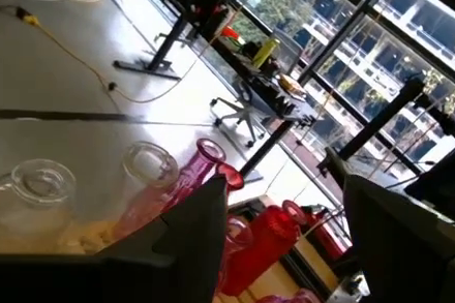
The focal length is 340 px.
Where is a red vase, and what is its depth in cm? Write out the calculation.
Position in the image: (275, 224)
Endpoints: (228, 272), (300, 209)
Size in pixels = √((300 − 228)² + (272 − 209)²) = 96 px
Actual size ≈ 11.4 cm
Depth = focal length × actual size ÷ size in pixels = 340 × 11.4 ÷ 96 = 40.4 cm
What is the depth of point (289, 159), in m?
3.369
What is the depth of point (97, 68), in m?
2.736
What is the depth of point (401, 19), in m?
3.252
